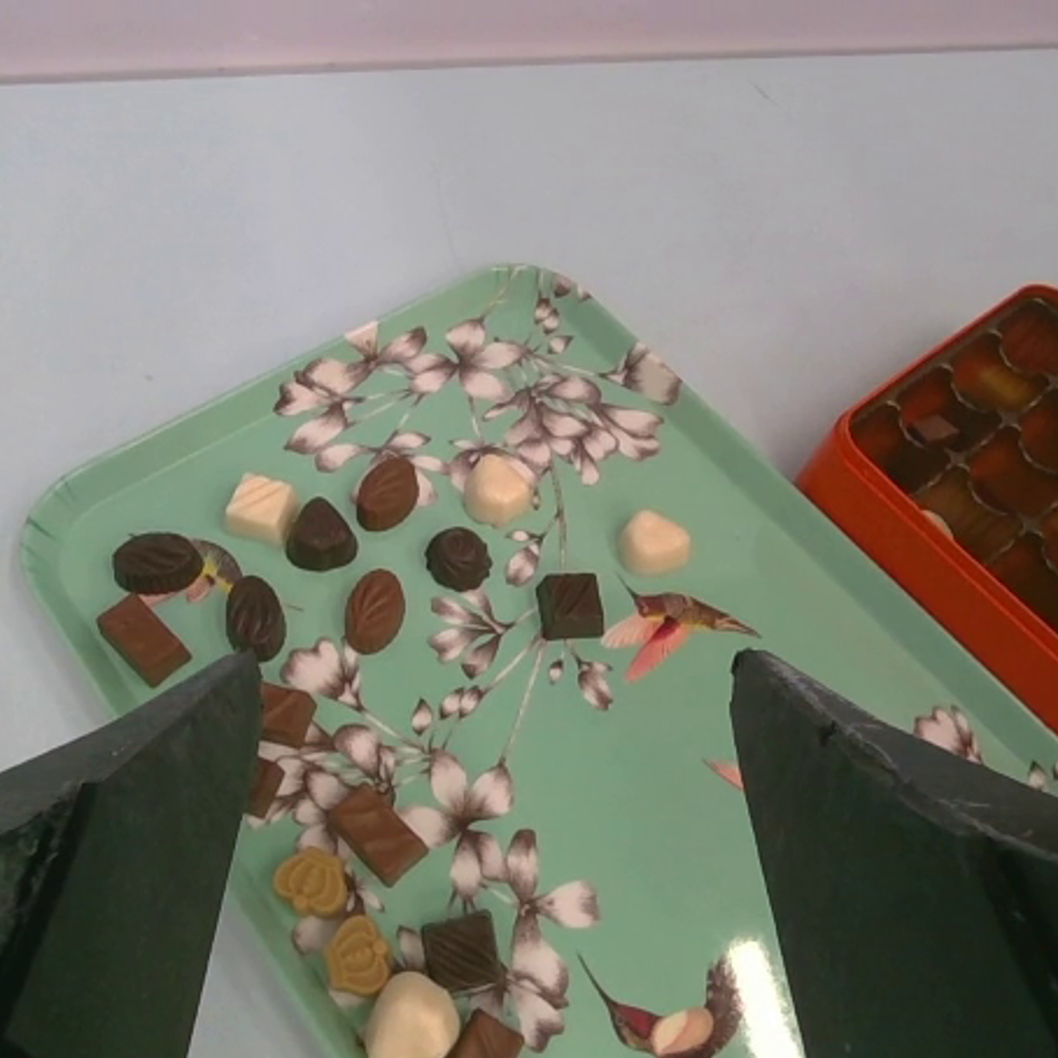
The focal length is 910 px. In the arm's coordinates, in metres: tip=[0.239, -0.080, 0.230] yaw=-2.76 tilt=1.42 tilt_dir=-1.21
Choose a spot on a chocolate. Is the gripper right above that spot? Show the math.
Chocolate: pixel (457, 558)
Spot straight below the gripper: (439, 912)
Gap right in the image ≈ 0.003 m
Gap up in the image ≈ 0.145 m
Image right, in the arm's axes = (cos(yaw), sin(yaw)) = (cos(-2.76), sin(-2.76)) = (-0.928, -0.372)
Image up, in the arm's axes = (-sin(yaw), cos(yaw)) = (0.372, -0.928)
Move = gap right * image right + gap up * image up = 0.003 * (-0.928, -0.372) + 0.145 * (0.372, -0.928) = (0.051, -0.136) m
New position = tip + move = (0.239, -0.080) + (0.051, -0.136) = (0.290, -0.216) m
Distance to move = sqrt(0.051^2 + (-0.136)^2) = 0.145 m
Lined up (within 0.02 m)? 0.145 >= 0.02, so no
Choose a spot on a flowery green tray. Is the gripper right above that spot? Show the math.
Flowery green tray: pixel (572, 791)
Spot straight below the gripper: (439, 912)
Gap right in the image ≈ 0.051 m
Gap up in the image ≈ 0.047 m
Image right, in the arm's axes = (cos(yaw), sin(yaw)) = (cos(-2.76), sin(-2.76)) = (-0.928, -0.372)
Image up, in the arm's axes = (-sin(yaw), cos(yaw)) = (0.372, -0.928)
Move = gap right * image right + gap up * image up = 0.051 * (-0.928, -0.372) + 0.047 * (0.372, -0.928) = (-0.030, -0.063) m
New position = tip + move = (0.239, -0.080) + (-0.030, -0.063) = (0.209, -0.143) m
Distance to move = sqrt((-0.030)^2 + (-0.063)^2) = 0.070 m
Lined up (within 0.02 m)? 0.070 >= 0.02, so no
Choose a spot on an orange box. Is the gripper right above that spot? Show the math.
Orange box: pixel (1038, 476)
Spot straight below the gripper: (439, 912)
Gap right in the image ≈ 0.277 m
Gap up in the image ≈ 0.193 m
Image right, in the arm's axes = (cos(yaw), sin(yaw)) = (cos(-2.76), sin(-2.76)) = (-0.928, -0.372)
Image up, in the arm's axes = (-sin(yaw), cos(yaw)) = (0.372, -0.928)
Move = gap right * image right + gap up * image up = 0.277 * (-0.928, -0.372) + 0.193 * (0.372, -0.928) = (-0.185, -0.282) m
New position = tip + move = (0.239, -0.080) + (-0.185, -0.282) = (0.054, -0.362) m
Distance to move = sqrt((-0.185)^2 + (-0.282)^2) = 0.337 m
Lined up (within 0.02 m)? 0.337 >= 0.02, so no
